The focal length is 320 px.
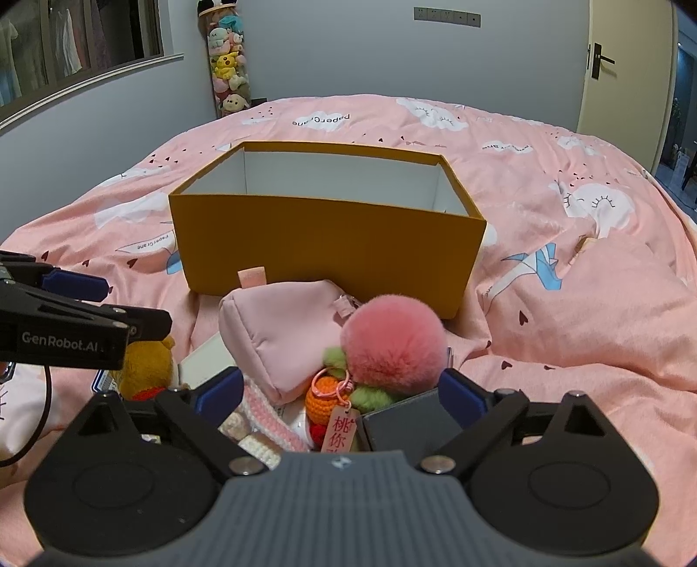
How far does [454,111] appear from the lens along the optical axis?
102.2 cm

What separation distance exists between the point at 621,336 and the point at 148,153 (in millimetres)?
2086

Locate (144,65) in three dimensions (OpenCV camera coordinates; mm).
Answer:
(-1135, -1314, 1268)

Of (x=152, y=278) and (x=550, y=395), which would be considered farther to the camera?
(x=152, y=278)

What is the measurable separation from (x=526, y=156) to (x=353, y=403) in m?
0.781

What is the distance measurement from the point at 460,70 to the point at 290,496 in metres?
2.294

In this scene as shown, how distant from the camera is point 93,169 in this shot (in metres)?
1.191

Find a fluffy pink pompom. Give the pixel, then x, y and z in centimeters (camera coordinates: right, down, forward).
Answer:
(392, 345), at (3.2, 3.2, 20.7)

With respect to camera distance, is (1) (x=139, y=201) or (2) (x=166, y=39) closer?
(1) (x=139, y=201)

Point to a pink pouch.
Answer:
[288,332]

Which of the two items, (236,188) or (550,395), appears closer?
(550,395)

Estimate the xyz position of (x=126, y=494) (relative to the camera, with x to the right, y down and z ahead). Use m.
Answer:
(-0.039, 0.036, 0.041)

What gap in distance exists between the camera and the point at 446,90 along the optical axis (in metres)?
1.751

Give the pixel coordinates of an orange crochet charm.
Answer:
(323, 404)

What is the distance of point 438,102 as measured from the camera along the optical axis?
3.558 feet

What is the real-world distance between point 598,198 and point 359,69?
6.243 feet

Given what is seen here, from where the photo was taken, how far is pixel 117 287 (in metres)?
0.314

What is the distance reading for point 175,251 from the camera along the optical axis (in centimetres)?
41.0

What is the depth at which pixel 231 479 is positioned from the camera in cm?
5.2

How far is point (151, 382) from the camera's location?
239 mm
